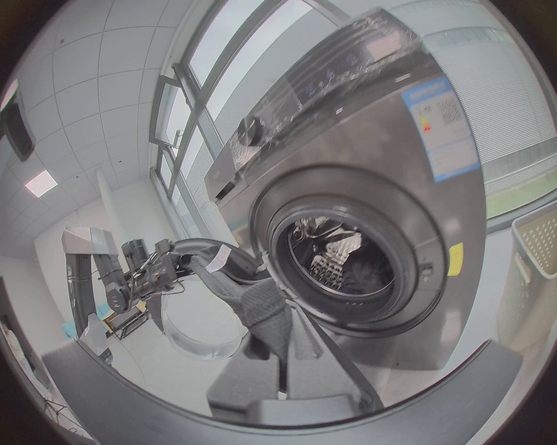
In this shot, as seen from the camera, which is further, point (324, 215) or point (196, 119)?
point (196, 119)

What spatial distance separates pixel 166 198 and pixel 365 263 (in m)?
3.87

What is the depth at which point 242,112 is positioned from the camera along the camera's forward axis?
42.16 inches

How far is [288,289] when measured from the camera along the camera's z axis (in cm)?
43.2

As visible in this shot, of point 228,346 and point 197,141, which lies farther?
point 197,141

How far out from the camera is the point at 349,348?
0.37 m

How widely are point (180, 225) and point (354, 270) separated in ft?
12.28

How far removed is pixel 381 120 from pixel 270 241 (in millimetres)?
327

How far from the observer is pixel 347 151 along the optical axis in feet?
0.58

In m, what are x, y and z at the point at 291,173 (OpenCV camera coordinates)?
(0.021, -0.083, 0.247)

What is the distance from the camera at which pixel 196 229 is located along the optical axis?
2.72 m

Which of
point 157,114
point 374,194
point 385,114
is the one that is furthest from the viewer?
point 157,114

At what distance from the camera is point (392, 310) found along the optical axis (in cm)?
23.0

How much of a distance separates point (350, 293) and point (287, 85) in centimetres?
50.4

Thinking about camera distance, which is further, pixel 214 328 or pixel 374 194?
pixel 214 328

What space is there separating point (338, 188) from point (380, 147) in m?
0.08

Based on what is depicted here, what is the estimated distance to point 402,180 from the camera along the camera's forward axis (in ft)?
0.49

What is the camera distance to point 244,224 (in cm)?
40.7

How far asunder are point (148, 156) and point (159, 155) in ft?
0.76

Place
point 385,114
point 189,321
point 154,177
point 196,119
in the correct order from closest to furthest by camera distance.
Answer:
point 385,114
point 189,321
point 196,119
point 154,177

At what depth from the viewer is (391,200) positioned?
0.17 meters

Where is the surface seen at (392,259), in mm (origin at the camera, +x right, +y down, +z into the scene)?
(178, 59, 199)

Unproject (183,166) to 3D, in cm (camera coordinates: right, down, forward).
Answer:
(-154.0, -88.9, 208.8)
